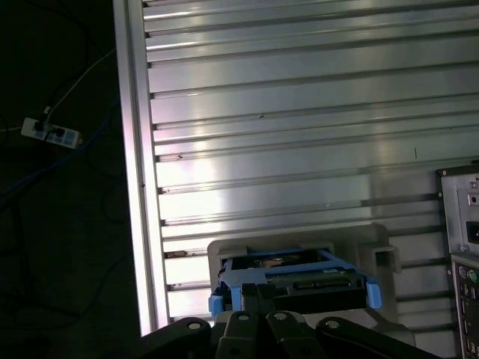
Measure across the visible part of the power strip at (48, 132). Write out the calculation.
Physical size ≈ 24.3 cm
Edge pixels: (23, 126), (81, 141)
Size in pixels = √((81 − 23)² + (141 − 126)²) = 60 px
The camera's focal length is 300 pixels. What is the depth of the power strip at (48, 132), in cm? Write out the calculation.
Depth = focal length × physical size / size in pixels = 300 × 24.3 / 60 = 121.5 cm
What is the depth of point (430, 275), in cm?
35.7
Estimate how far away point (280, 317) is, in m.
0.11
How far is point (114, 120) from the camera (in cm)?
120.6
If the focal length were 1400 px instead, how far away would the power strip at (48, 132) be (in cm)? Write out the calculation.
Depth = focal length × physical size / size in pixels = 1400 × 24.3 / 60 = 567.0 cm
